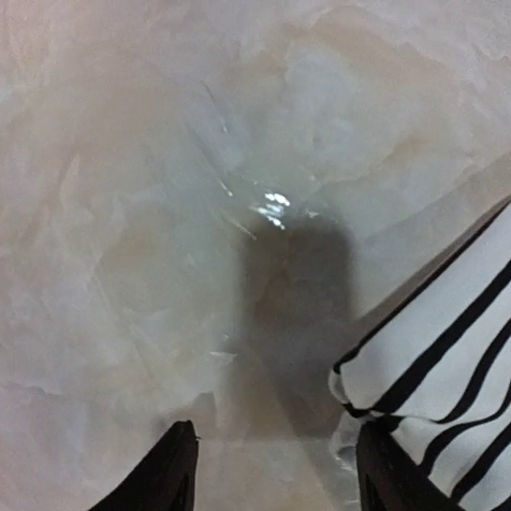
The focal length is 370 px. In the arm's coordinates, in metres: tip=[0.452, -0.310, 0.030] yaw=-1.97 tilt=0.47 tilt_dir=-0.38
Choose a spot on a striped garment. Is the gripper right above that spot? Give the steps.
Striped garment: at (491, 376)
Spot straight below the gripper: (277, 407)
Gap right in the picture ≈ 0.069 m
Gap up in the picture ≈ 0.013 m
Picture right, in the arm's axes = (cos(yaw), sin(yaw)) = (cos(-1.97), sin(-1.97)) = (-0.389, -0.921)
Picture up, in the arm's axes = (-sin(yaw), cos(yaw)) = (0.921, -0.389)
Move = gap right × picture right + gap up × picture up = 0.069 × (-0.389, -0.921) + 0.013 × (0.921, -0.389) = (-0.015, -0.069) m
Target = tip + move = (0.452, -0.310) + (-0.015, -0.069) = (0.437, -0.379) m
Length of the move = √((-0.015)² + (-0.069)²) = 0.071 m
Lined up (within 0.02 m)? 0.071 ≥ 0.02, so no
